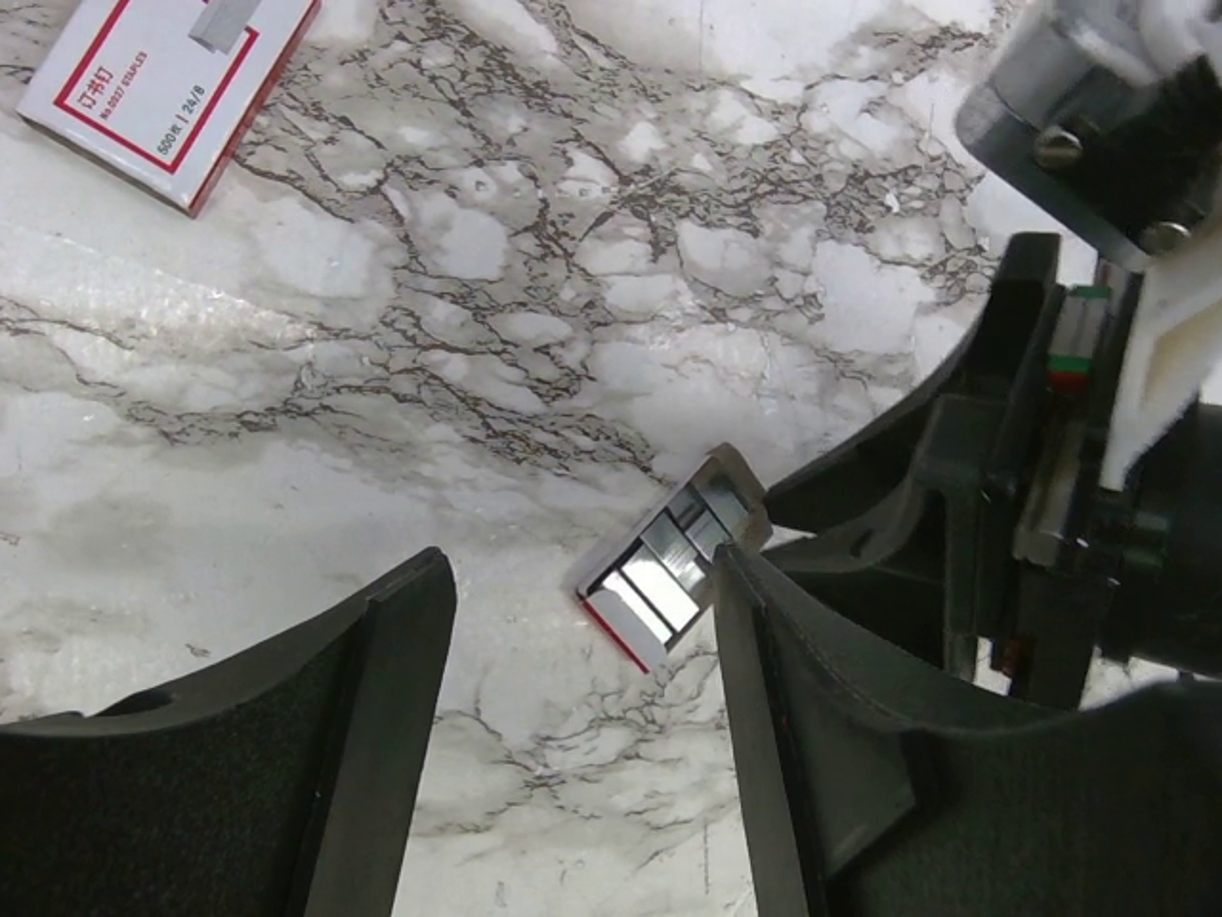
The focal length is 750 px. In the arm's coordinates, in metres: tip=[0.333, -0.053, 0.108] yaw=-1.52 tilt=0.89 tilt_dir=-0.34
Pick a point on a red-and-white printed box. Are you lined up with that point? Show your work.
Red-and-white printed box: pixel (149, 85)
Spot straight below the gripper: (463, 508)
Gap right in the picture ≈ -0.078 m
Gap up in the picture ≈ 0.109 m
Picture right, in the arm's axes = (cos(yaw), sin(yaw)) = (cos(-1.52), sin(-1.52)) = (0.051, -0.999)
Picture up, in the arm's axes = (-sin(yaw), cos(yaw)) = (0.999, 0.051)
Move = gap right × picture right + gap up × picture up = -0.078 × (0.051, -0.999) + 0.109 × (0.999, 0.051) = (0.105, 0.083) m
New position = tip + move = (0.333, -0.053) + (0.105, 0.083) = (0.438, 0.030) m
Length of the move = √(0.105² + 0.083²) = 0.134 m
Lined up (within 0.02 m)? 0.134 ≥ 0.02, so no
